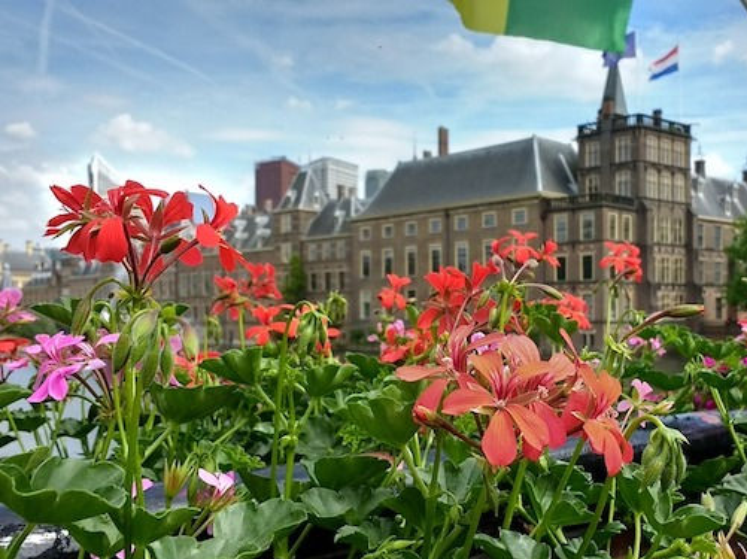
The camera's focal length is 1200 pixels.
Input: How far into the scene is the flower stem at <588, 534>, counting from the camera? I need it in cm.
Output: It's about 53.5 centimeters away.
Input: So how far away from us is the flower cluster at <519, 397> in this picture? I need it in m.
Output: Depth: 0.526 meters.
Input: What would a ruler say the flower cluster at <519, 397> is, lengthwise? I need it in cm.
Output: About 10.6 centimeters.
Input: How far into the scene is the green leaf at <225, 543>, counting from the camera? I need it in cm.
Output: It's 53.0 centimeters away.
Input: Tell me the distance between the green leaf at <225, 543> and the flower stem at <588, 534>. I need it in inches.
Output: The distance is about 6.3 inches.
